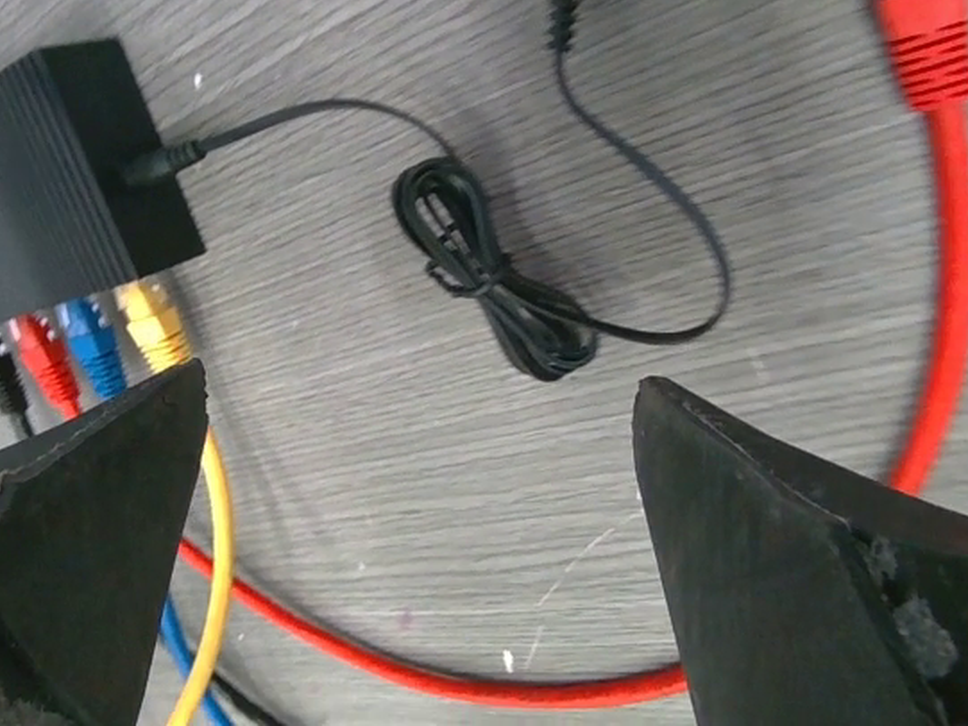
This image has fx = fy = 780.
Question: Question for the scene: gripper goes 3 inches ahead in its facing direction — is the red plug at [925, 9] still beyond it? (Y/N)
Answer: N

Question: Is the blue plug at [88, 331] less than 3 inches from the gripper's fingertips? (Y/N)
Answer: N

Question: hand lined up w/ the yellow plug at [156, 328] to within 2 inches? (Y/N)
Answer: N

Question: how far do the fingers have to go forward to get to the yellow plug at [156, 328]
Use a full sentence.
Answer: Only counting the approach direction, the yellow plug at [156, 328] is forward of the fingertip plane by 2.2 inches.

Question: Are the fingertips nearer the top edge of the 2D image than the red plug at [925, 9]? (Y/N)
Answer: N.

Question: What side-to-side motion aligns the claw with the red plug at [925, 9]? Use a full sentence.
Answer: The left/right gap between the gripper fingers and the red plug at [925, 9] measures 3.5 inches right.

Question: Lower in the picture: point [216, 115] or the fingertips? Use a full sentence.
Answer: The fingertips are lower in the picture.

